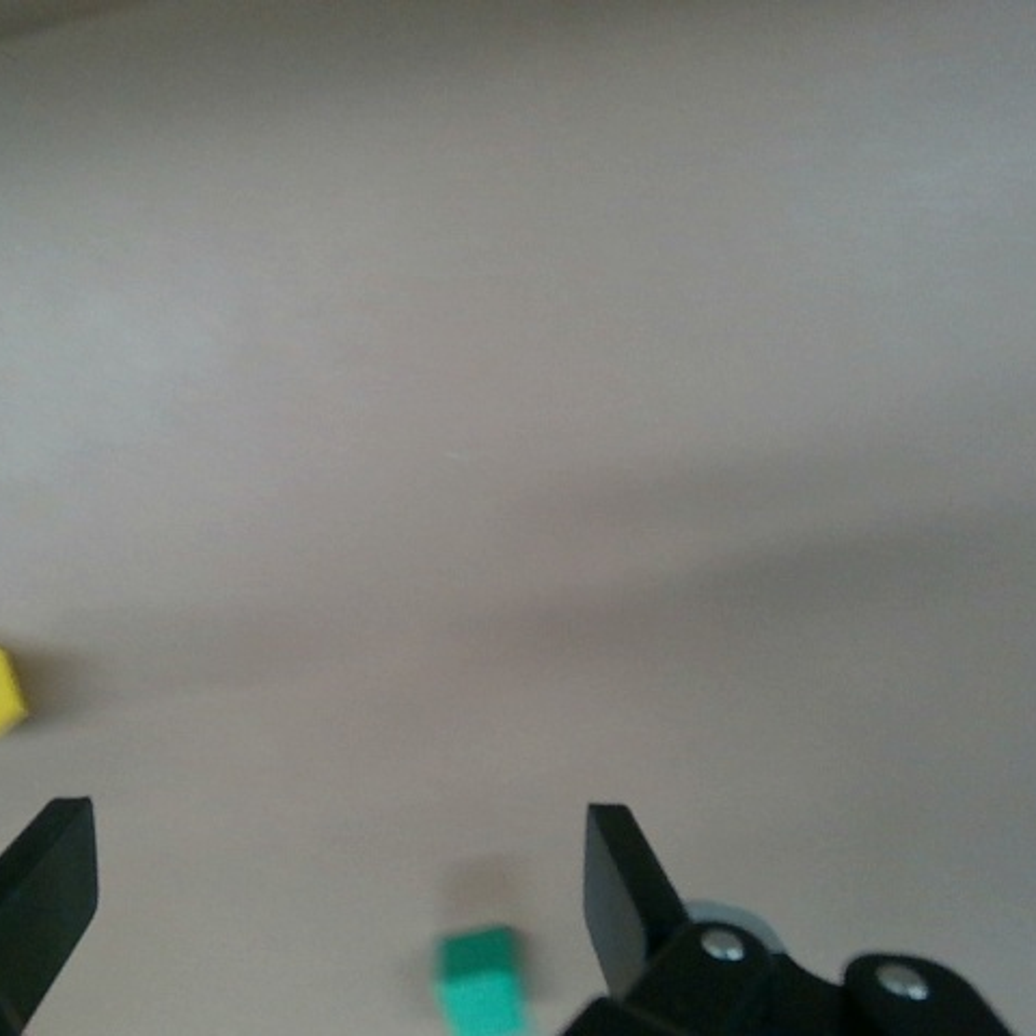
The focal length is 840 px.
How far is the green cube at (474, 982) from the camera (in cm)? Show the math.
True size ≈ 5.3 cm
Edges: (436, 986), (518, 979)
Size in the image = √((518 - 436)² + (986 - 979)²) = 82 px
Distance = focal length × true size / size in the image = 840 × 5.3 / 82 = 54.3 cm
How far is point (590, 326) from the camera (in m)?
0.512
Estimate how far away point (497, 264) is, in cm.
50.8
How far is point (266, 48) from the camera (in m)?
0.494
